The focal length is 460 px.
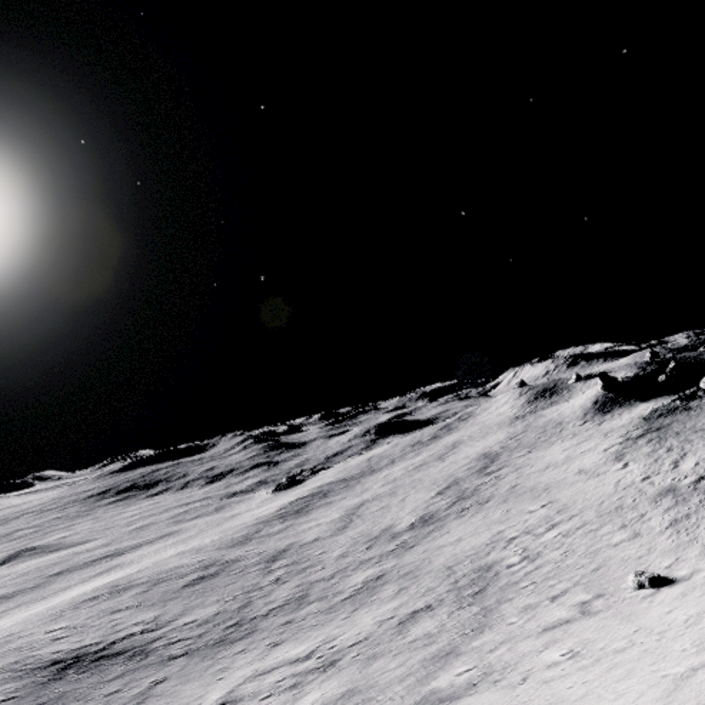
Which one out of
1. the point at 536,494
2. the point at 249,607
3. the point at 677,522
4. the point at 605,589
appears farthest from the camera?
the point at 536,494

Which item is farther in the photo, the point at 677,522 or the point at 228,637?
the point at 228,637

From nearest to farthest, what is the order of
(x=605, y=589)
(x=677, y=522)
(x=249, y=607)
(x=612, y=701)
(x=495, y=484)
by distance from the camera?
(x=612, y=701), (x=605, y=589), (x=677, y=522), (x=249, y=607), (x=495, y=484)

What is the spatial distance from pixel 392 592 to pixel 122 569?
55.1m

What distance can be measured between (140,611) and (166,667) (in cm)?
1380

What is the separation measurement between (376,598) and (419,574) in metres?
3.78

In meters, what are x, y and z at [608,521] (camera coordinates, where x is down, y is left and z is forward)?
(10.74, -16.26, 29.03)

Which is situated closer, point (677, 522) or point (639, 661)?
point (639, 661)

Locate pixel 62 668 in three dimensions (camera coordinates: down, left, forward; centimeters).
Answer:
(2074, 1896, 3098)

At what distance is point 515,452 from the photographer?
60.3 meters

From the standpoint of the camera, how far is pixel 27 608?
59452 mm

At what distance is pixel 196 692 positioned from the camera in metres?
24.4

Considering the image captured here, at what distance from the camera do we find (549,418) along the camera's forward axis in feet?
237

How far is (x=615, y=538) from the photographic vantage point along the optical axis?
26.1 meters

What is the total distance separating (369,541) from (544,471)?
1884cm

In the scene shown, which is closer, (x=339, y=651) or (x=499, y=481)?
(x=339, y=651)

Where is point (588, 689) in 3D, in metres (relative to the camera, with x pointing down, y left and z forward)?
(10.06, -7.04, 13.80)

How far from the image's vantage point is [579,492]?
3650cm

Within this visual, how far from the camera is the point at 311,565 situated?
41877mm

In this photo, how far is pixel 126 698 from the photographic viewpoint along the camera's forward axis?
25524 mm

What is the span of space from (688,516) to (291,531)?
4539 centimetres

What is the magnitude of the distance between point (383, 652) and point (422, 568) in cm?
1103

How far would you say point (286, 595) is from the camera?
35787mm
